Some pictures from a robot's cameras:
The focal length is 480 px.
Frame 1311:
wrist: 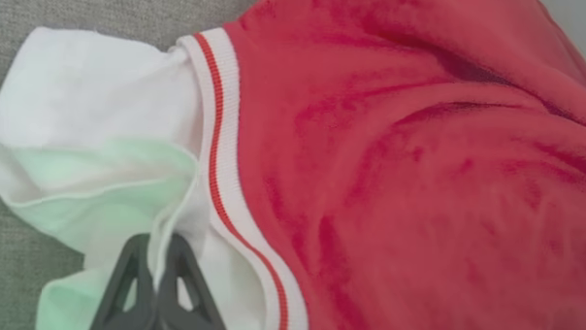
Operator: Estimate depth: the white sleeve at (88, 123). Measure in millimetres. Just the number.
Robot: 121
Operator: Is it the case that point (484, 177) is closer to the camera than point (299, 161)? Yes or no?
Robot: No.
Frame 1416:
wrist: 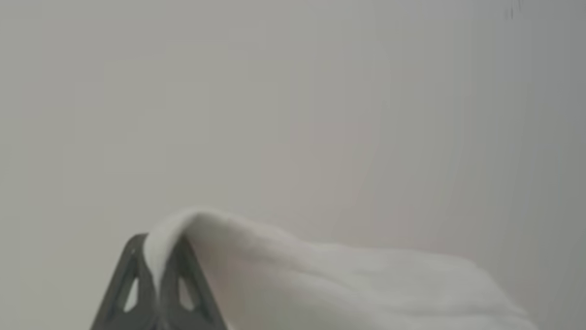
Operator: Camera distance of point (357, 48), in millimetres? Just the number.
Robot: 251
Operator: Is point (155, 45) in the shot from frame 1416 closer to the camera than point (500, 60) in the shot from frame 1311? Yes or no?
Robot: Yes.
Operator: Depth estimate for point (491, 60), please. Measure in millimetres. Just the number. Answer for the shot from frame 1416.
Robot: 275
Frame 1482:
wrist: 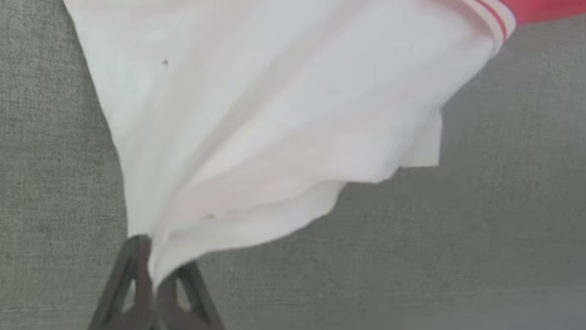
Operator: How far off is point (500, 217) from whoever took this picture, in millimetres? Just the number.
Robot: 276
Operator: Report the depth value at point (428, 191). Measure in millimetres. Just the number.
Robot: 243
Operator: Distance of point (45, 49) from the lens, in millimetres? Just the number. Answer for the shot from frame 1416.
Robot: 190
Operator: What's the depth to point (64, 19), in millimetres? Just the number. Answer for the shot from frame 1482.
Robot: 145
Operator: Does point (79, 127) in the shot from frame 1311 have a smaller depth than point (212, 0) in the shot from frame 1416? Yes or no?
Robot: Yes.
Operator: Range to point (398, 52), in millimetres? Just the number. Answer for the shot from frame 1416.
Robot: 254
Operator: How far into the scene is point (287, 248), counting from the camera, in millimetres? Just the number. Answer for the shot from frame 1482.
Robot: 203
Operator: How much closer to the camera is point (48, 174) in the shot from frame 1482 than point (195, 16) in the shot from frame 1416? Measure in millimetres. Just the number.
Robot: 67
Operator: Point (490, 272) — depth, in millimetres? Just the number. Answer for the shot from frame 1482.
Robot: 283
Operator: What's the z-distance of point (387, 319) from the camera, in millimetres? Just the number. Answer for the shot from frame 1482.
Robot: 256
